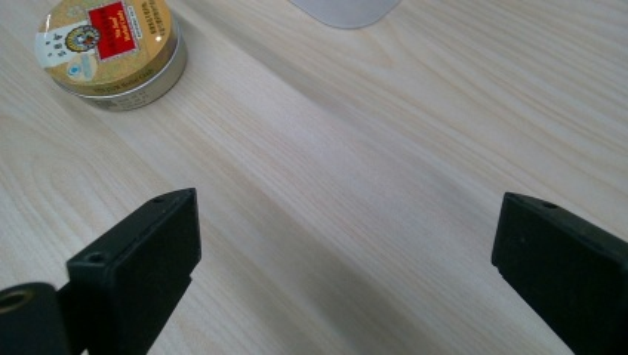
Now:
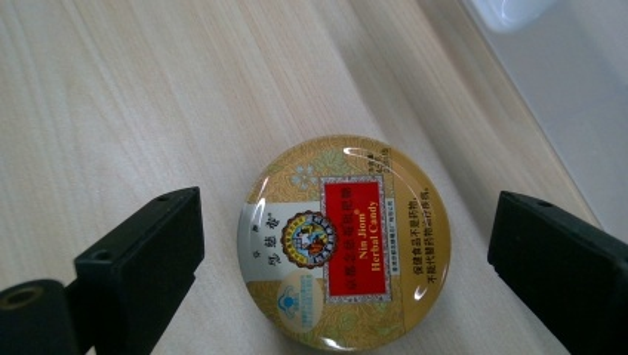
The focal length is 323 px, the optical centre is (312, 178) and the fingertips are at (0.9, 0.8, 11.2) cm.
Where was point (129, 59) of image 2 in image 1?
out of view
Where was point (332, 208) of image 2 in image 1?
[95, 20]
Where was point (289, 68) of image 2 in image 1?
out of view
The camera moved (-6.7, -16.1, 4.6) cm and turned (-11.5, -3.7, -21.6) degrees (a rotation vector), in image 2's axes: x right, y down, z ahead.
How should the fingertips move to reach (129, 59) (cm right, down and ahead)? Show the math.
Same point in image 1: out of view, so can't triangulate
Estimated depth ~ 13.6 cm
Right of the camera = (x - centre x) * depth / focal length = (129 - 312) * 13.6 / 323 = -7.7 cm
Down from the camera = (y - centre y) * depth / focal length = (59 - 178) * 13.6 / 323 = -5.0 cm
Offset = (right, down, depth) - fingertips = (-7.7, -5.0, 13.6) - (0.9, 0.8, 11.2) = (-8.6, -5.8, 2.4) cm
Between the fingers? no
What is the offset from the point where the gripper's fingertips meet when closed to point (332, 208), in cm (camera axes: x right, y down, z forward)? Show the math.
Same point in image 1: (95, 20)
Lens distortion: small
With the camera's turn undone = (95, 20) rotated by (11.5, 3.7, 21.6) degrees = (186, -139)
Parallax in y = -139 - 208 = -347 px
Pixels from centre = -139 - 178 = -317 px
Depth = (focal length * move down - pixels from centre * move ahead) / parallax = (323 * (-16.1) - (-317) * 4.6) / (-347) = (-5200.3 - (-1458.2)) / (-347) = -3742.1 / (-347) = 10.8 cm
Right of the camera = (x - centre x) * depth / focal length = (332 - 312) * 10.8 / 323 = 0.7 cm
Down from the camera = (y - centre y) * depth / focal length = (208 - 178) * 10.8 / 323 = 1.0 cm
Offset = (right, down, depth) - fingertips = (0.7, 1.0, 10.8) - (0.9, 0.8, 11.2) = (-0.2, 0.2, -0.4) cm
Between the fingers? yes
